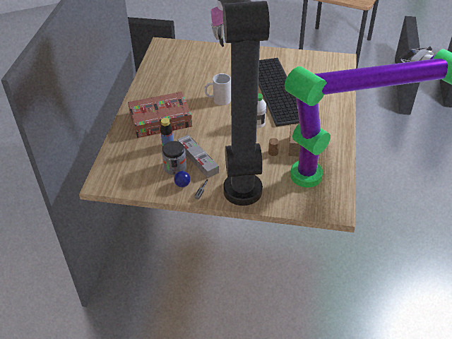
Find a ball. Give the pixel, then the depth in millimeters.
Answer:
[182, 179], 1913 millimeters

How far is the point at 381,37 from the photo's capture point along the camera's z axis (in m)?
3.979

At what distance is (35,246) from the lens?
2712 millimetres

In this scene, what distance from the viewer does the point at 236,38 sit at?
1.448m

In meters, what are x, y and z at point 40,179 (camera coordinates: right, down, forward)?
(-0.626, 0.035, 1.901)

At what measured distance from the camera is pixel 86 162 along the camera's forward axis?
2.284 metres

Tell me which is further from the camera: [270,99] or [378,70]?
[270,99]

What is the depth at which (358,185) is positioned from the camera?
2973 millimetres

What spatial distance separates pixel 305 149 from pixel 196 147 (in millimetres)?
413

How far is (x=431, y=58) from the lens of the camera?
1812mm

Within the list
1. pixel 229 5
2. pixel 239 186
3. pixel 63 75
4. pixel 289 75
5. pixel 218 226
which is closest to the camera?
pixel 229 5

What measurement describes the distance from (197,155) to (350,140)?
581 millimetres

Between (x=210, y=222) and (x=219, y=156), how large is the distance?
0.808m

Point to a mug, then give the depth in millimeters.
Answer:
(220, 89), 2213 millimeters

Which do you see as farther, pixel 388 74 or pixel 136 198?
pixel 136 198

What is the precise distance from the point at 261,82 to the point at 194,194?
0.661m

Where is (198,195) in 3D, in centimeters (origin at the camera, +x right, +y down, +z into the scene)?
(-9.2, 8.9, 190.0)

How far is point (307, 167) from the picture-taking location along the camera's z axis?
6.255 feet

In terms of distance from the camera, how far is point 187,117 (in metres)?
2.140
